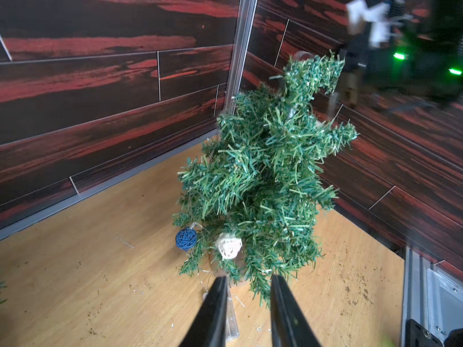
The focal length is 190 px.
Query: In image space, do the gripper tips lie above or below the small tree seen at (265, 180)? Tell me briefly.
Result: The gripper tips appear below the small tree seen at (265, 180) in the picture.
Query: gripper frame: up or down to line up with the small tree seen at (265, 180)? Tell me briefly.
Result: Move down.
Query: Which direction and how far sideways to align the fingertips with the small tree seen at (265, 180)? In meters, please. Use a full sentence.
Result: Seen from the wrist camera, the small tree seen at (265, 180) is offset from the fingertips by 0.023 m right.
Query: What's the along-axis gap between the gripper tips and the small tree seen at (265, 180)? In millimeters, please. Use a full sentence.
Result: The along-axis distance from the fingertips to the small tree seen at (265, 180) works out to 141 mm.
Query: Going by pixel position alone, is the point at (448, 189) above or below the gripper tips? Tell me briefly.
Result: The point at (448, 189) appears above the gripper tips in the image.
